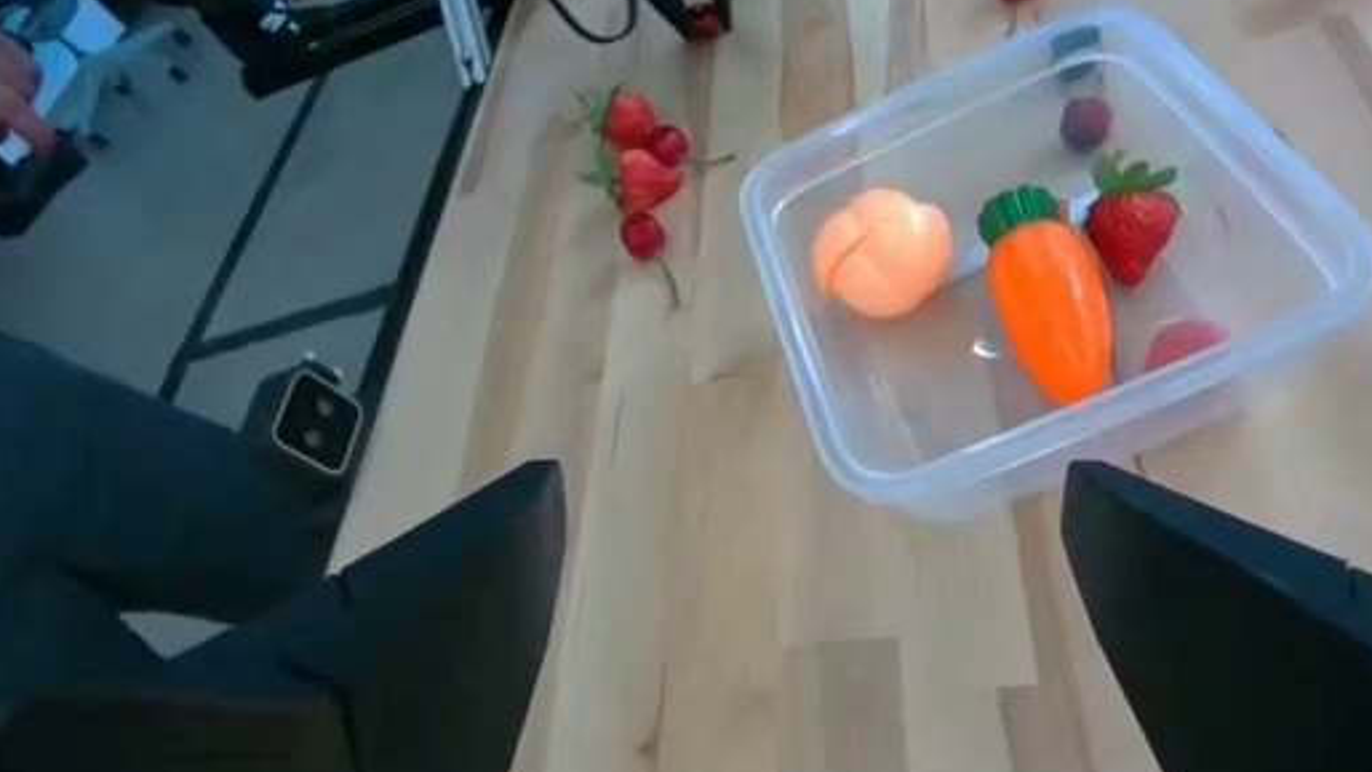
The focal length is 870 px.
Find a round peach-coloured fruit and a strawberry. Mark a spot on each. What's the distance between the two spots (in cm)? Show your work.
Round peach-coloured fruit: at (882, 244), depth ≈ 33.6 cm
Strawberry: at (1130, 217), depth ≈ 31.7 cm
Gap in the image plane ≈ 8.8 cm
Depth gap = 33.6 − 31.7 = 1.9 cm
Total distance = √(gap in the image plane² + depth gap²) = √(8.8² + 1.9²) = 9.0 cm
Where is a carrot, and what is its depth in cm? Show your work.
Location: (1042, 268)
Edges: (1000, 310), (1099, 277)
Size in the image = √((1099 − 1000)² + (310 − 277)²) = 104 px
Real size ≈ 3.5 cm
Distance = focal length × real size ÷ size in the image = 870 × 3.5 ÷ 104 = 29.3 cm
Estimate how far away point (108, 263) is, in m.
2.87
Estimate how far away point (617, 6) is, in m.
0.63
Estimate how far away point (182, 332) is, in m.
2.41
